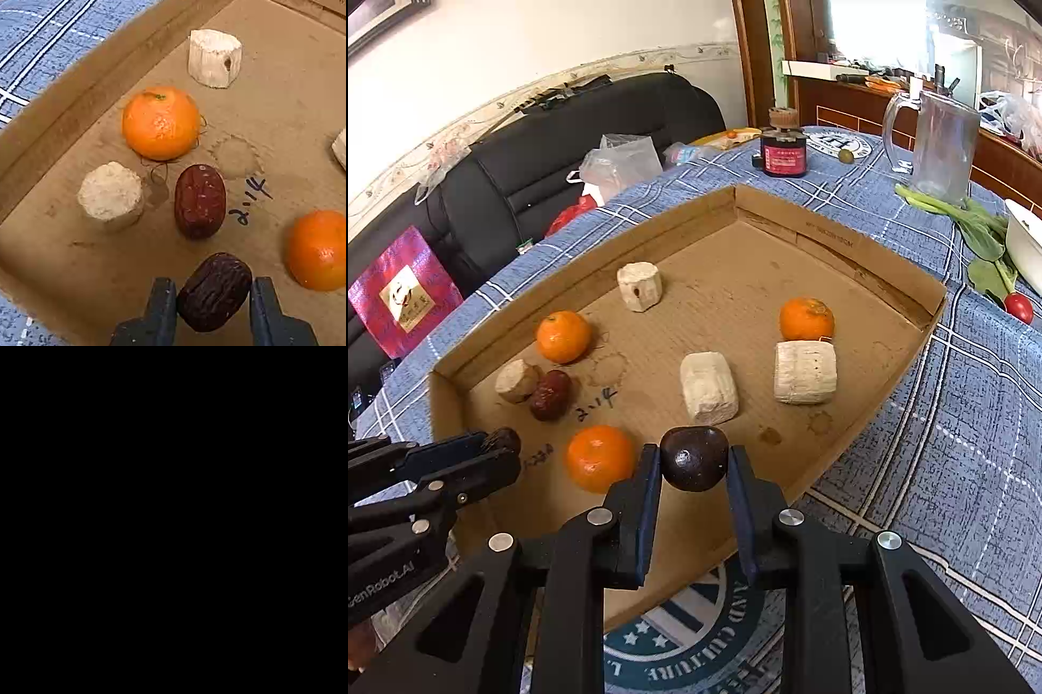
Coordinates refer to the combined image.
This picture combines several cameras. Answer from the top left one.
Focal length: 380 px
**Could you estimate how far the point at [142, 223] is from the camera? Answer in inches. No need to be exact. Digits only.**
6

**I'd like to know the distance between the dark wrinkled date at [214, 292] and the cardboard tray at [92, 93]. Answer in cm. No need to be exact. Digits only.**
12

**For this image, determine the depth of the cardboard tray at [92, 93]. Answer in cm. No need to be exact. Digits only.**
18

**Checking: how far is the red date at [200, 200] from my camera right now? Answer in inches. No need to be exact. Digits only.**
6

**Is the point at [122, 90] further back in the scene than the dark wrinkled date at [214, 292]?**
yes

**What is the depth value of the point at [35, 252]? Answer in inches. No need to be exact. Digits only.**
6

